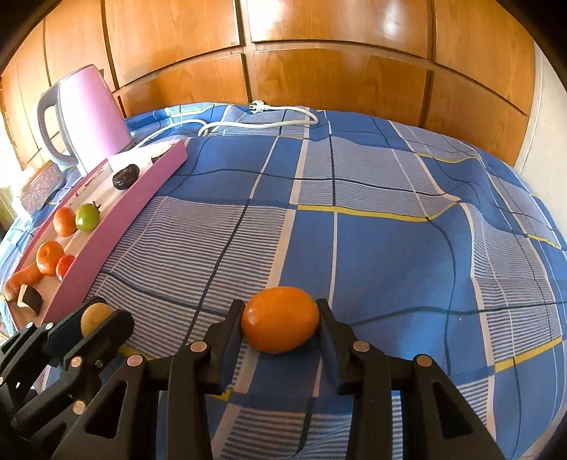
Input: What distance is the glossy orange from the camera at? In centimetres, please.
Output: around 9.5 cm
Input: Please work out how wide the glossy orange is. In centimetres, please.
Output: around 3.8 cm
